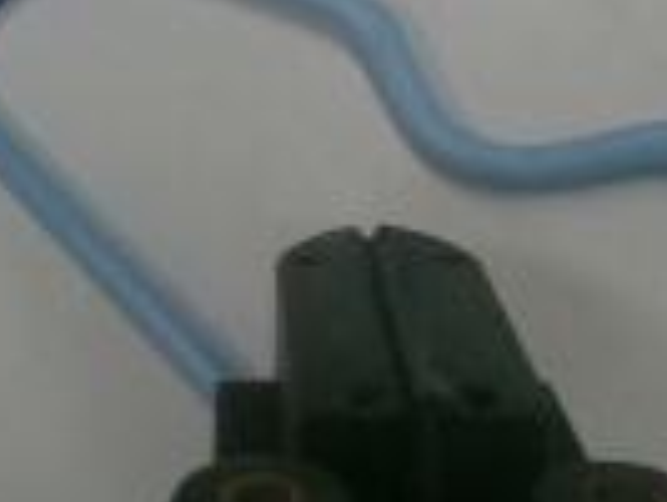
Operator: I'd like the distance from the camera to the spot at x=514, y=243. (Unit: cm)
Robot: 11.3 centimetres
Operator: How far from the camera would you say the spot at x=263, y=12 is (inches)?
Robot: 5.0 inches
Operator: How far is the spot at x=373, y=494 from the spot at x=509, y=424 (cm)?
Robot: 1.0 centimetres
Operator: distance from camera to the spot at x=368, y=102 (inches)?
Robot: 4.8 inches
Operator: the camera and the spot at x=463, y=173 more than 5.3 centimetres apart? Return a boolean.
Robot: True
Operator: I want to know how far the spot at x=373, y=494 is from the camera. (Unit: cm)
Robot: 7.3 centimetres
